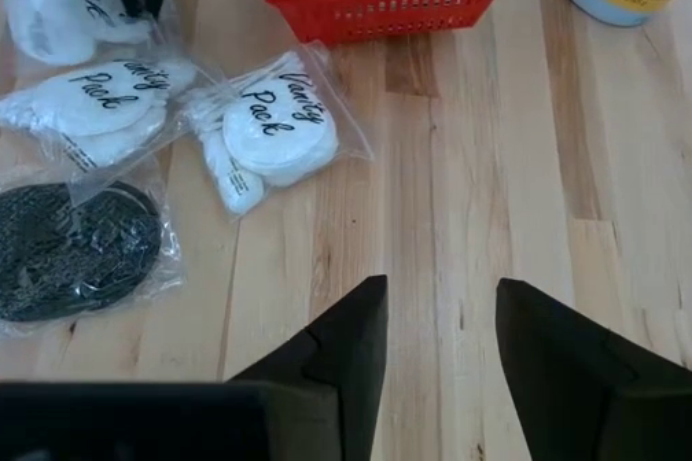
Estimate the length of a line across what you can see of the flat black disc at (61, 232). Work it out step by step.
Real size ≈ 7.3 cm
Endpoints: (61, 183), (61, 317)
Size in pixels = 317 - 183 = 134 px
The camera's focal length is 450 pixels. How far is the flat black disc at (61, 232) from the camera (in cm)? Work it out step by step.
Distance from the camera = focal length · real size / size in pixels = 450 · 7.3 / 134 = 24.5 cm
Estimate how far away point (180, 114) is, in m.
0.266
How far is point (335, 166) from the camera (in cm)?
29.0
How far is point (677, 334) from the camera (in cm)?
30.9
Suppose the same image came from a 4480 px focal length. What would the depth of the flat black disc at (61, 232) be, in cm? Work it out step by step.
Distance from the camera = focal length · real size / size in pixels = 4480 · 7.3 / 134 = 244.1 cm
